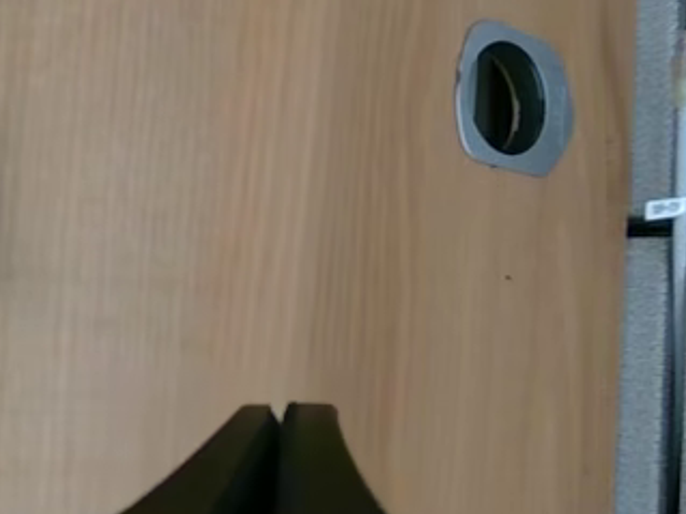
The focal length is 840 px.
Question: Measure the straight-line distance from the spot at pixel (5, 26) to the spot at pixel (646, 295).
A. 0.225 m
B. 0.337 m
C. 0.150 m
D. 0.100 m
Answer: B

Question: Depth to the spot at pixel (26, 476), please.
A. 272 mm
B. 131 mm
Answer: A

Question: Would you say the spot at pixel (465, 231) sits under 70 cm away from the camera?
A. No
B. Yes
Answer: B

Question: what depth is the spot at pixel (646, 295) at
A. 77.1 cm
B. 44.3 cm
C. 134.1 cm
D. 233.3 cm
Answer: B

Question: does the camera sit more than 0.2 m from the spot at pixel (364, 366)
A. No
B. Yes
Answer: B

